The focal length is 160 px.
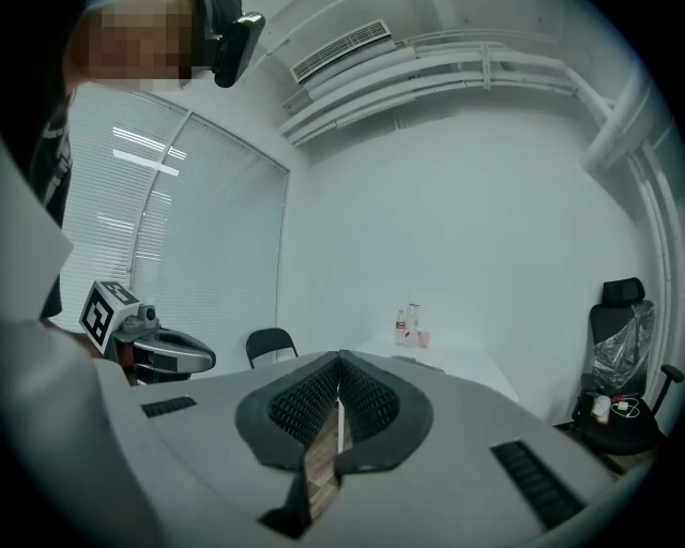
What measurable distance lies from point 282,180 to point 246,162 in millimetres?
400

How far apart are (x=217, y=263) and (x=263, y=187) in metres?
0.798

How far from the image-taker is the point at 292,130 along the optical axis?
1413mm

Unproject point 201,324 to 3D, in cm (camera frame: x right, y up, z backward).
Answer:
(-95.6, -37.2, -88.9)

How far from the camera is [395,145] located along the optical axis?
121.5cm

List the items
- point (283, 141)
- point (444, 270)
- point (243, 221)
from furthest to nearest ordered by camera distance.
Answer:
1. point (283, 141)
2. point (243, 221)
3. point (444, 270)

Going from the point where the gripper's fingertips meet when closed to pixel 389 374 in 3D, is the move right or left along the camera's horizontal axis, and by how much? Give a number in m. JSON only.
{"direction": "right", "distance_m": 0.031}

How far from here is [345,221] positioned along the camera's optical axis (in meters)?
1.405

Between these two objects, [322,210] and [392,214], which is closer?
[392,214]

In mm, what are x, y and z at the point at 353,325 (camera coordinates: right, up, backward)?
(109, -444, -1269)

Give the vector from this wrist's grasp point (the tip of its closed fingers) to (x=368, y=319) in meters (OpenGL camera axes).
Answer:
(0.227, -0.322, -1.106)

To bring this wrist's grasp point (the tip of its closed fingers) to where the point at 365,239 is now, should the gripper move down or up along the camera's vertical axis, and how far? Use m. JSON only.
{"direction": "up", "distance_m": 0.311}

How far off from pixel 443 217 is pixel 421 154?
23.72 inches

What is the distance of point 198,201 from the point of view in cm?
87.7

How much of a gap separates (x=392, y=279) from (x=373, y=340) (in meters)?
0.480

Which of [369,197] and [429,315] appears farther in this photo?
[369,197]

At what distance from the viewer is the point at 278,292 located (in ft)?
4.644

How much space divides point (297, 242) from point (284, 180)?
2.202 ft

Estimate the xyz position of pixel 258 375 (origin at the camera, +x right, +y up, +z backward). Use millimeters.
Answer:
(-38, -48, -62)

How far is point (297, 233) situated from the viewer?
1605 mm

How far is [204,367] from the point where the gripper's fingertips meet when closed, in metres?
0.192

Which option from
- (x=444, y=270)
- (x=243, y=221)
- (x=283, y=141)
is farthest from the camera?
(x=283, y=141)

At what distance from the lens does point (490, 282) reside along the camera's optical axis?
0.810 m

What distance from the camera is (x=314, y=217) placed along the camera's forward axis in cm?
160.2

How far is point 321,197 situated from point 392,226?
2.709ft

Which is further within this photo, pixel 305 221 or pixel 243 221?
pixel 305 221

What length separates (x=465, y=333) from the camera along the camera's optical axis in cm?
86.3
